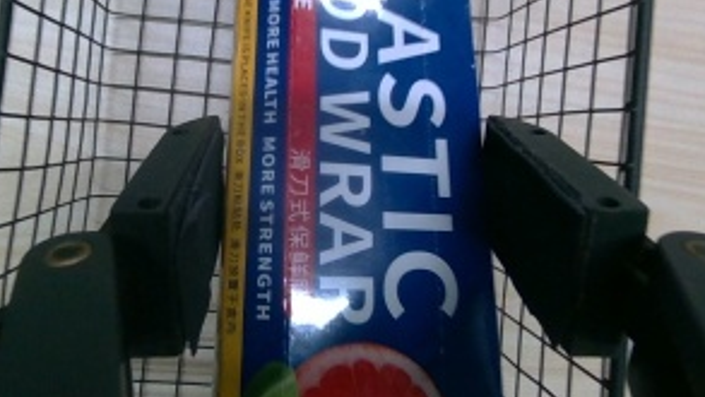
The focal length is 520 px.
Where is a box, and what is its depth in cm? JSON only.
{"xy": [359, 304], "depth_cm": 7.7}
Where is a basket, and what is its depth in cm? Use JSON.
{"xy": [114, 32], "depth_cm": 18.9}
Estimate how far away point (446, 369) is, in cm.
7.8
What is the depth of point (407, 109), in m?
0.089
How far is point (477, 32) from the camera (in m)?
0.202
